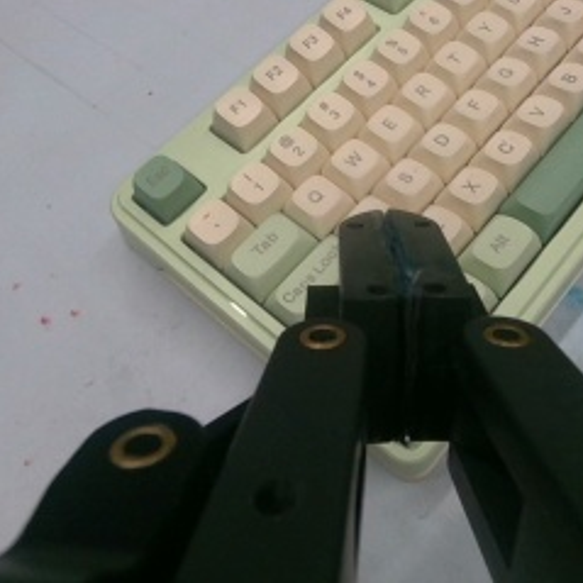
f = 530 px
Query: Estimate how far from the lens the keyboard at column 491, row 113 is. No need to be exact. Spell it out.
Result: seven inches
